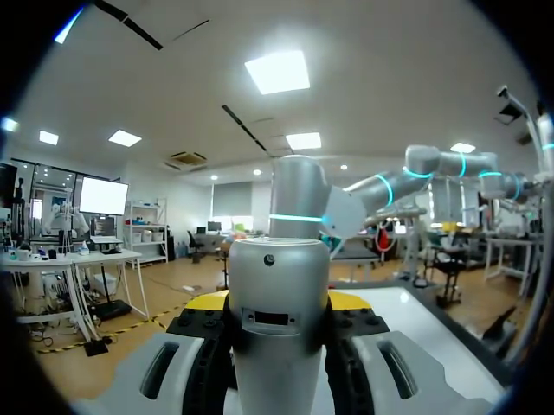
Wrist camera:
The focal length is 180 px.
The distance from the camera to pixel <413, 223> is 189.2 centimetres.
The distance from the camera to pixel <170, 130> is 247.3 centimetres.
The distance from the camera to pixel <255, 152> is 385.9 centimetres.
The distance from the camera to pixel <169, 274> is 304.5 centimetres.
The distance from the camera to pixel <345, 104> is 208.9 centimetres.
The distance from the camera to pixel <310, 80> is 169.9 centimetres.
